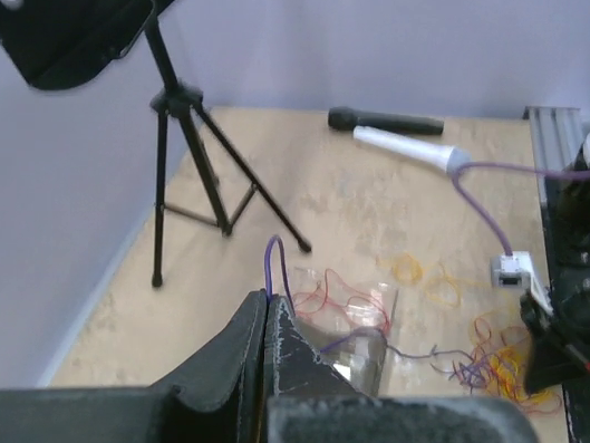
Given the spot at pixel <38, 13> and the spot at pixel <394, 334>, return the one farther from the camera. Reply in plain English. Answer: When the spot at pixel <38, 13> and the spot at pixel <394, 334> are compared by camera distance, the farther is the spot at pixel <394, 334>.
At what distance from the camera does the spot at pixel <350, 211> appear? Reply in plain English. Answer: The camera is separated from the spot at pixel <350, 211> by 78.3cm.
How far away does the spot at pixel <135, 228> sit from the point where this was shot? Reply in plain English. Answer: Along the camera's viewing axis, the spot at pixel <135, 228> is 83.1cm out.
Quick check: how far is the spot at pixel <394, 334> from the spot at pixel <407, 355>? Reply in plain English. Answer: The spot at pixel <407, 355> lies at a distance from the spot at pixel <394, 334> of about 3.6cm.
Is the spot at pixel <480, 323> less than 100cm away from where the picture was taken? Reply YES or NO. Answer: YES
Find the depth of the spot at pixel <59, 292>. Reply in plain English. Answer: In this image, the depth of the spot at pixel <59, 292> is roughly 68.2cm.
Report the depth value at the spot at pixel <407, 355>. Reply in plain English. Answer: The distance from the camera to the spot at pixel <407, 355> comes out to 59.8cm.
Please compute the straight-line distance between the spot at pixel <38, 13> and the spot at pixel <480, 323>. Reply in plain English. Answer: The vector from the spot at pixel <38, 13> to the spot at pixel <480, 323> has a length of 61.7cm.
